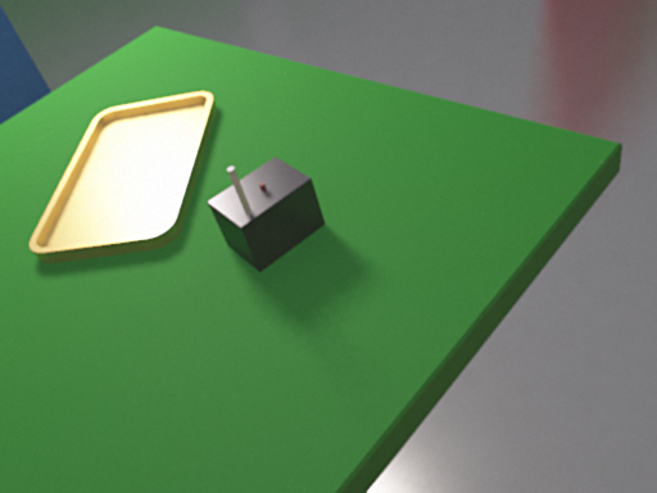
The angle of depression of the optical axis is 43°.
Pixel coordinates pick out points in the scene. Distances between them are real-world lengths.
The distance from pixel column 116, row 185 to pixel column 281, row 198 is 21.3 centimetres.
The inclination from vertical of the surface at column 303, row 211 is 0°.
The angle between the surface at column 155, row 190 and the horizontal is 0°.
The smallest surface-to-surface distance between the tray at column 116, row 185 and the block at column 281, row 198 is 5.0 centimetres.
